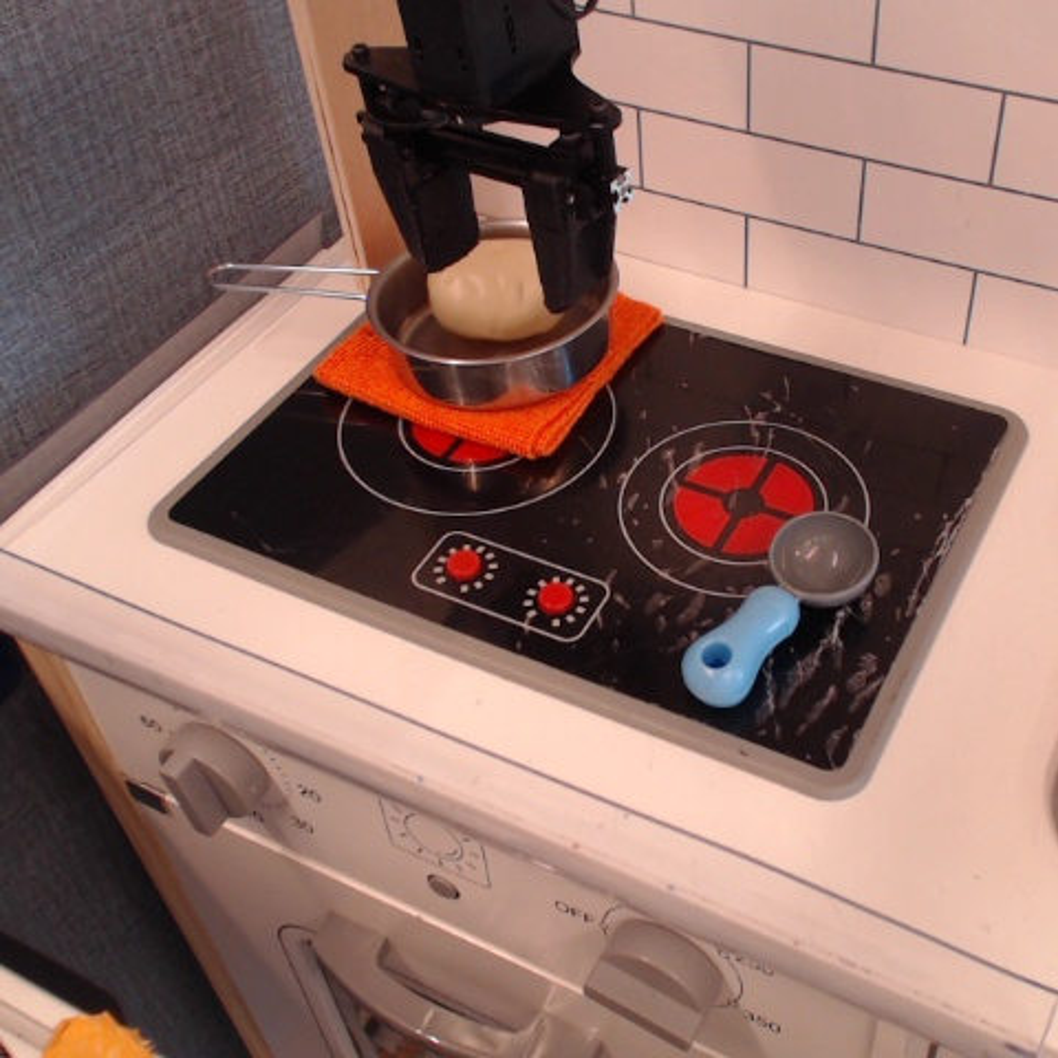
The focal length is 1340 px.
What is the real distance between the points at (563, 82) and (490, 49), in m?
0.02
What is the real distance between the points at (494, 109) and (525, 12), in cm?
2.9
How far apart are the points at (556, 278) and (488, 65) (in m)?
0.06
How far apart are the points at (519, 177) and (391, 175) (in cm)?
4.7
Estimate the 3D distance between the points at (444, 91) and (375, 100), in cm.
4.1
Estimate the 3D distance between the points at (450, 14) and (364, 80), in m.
0.06
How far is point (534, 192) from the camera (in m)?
0.39
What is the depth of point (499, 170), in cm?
40.3
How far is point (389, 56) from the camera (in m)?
0.41
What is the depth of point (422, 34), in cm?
37.5
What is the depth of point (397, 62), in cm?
40.8
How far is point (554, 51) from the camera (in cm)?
39.6
